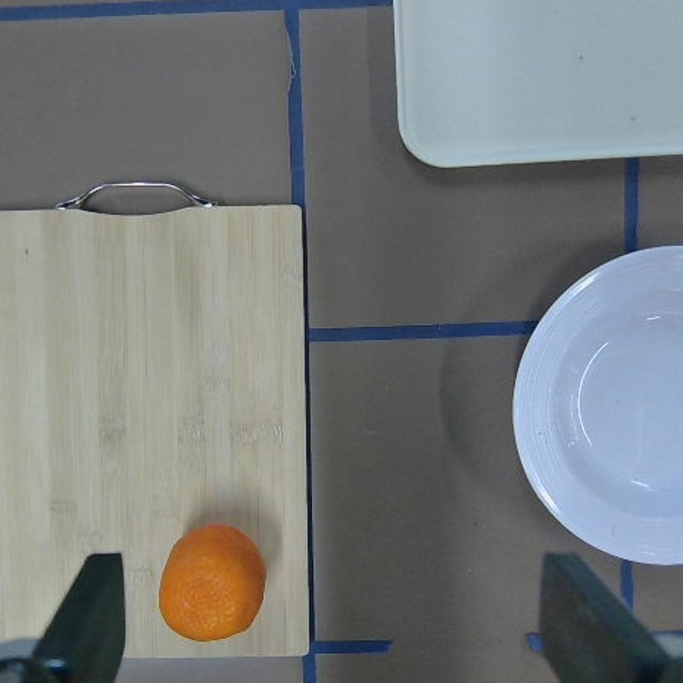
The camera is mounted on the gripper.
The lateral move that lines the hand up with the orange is 5.1 centimeters left.
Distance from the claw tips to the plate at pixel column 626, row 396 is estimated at 42.3 centimeters.
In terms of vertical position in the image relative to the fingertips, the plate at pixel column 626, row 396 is further up.
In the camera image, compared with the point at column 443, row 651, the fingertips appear higher.
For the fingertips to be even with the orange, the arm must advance 27.7 centimeters.
